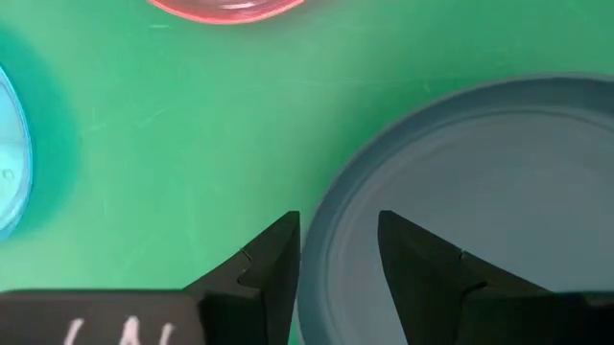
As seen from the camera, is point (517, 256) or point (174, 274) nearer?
point (517, 256)

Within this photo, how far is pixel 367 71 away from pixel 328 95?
0.071ft

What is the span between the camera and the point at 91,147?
0.581 ft

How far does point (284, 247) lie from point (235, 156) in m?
0.099

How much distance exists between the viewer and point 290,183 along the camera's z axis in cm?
16.4

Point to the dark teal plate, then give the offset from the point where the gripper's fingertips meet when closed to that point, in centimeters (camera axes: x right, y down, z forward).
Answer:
(480, 192), offset (7.3, -1.1, 4.0)

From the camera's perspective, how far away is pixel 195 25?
15.6 cm

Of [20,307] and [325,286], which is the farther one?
[325,286]

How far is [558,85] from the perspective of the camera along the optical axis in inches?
5.18

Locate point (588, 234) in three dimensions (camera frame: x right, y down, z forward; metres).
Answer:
(0.133, 0.028, 0.146)

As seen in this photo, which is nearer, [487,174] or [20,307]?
[20,307]

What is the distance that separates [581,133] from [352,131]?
103 mm

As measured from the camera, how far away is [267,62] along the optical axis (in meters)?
0.154

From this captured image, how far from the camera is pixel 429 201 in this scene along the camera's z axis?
154 mm

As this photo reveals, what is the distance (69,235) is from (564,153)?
27.4 centimetres

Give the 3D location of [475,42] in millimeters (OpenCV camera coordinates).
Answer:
(75, -60, 139)

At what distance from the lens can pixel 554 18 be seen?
0.437 feet

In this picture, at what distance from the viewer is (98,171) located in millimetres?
179
